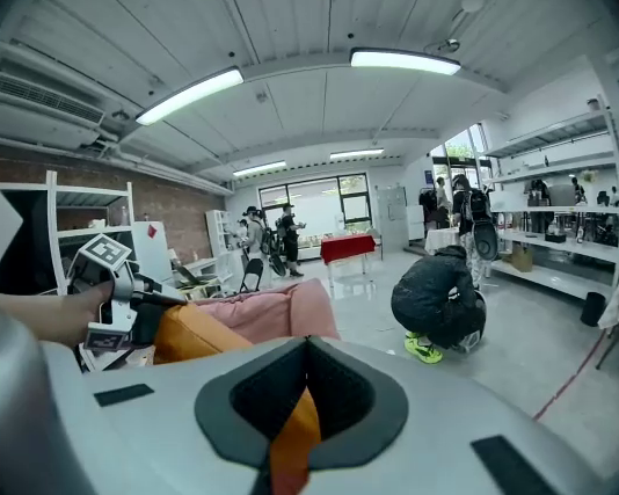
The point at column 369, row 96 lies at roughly 2.1 meters from the camera.
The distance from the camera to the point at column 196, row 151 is 2.8 meters.
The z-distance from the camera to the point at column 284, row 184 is 4.7 meters.
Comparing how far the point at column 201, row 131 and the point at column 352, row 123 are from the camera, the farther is the point at column 352, row 123.
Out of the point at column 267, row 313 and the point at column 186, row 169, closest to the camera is the point at column 267, row 313.
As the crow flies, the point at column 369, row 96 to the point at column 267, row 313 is 3.1 meters.
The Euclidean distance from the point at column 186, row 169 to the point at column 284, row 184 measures 2.5 meters.
